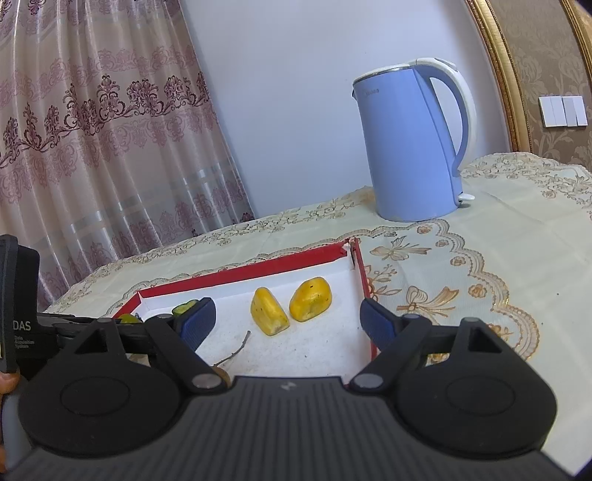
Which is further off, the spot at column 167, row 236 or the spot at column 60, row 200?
spot at column 167, row 236
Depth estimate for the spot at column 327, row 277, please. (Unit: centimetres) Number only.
30.5
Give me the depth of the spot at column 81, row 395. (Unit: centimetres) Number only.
4.1
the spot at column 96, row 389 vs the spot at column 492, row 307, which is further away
spot at column 492, row 307
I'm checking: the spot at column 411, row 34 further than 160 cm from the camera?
No.
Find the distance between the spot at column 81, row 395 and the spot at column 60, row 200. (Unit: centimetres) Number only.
112.2
